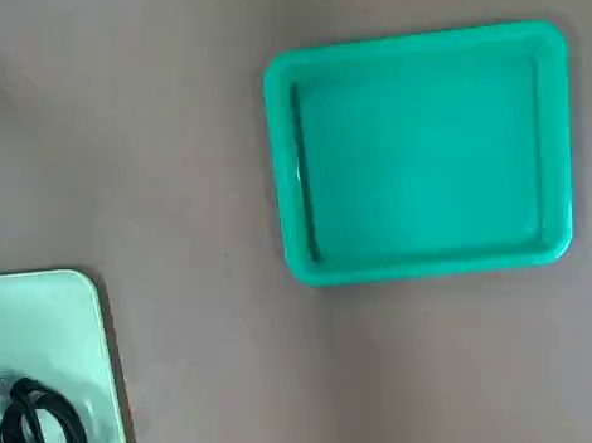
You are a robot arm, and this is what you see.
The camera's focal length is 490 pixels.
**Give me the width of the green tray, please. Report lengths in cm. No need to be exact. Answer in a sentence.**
My estimate is 34 cm.

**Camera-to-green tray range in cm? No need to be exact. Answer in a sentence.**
I'd say 57 cm.

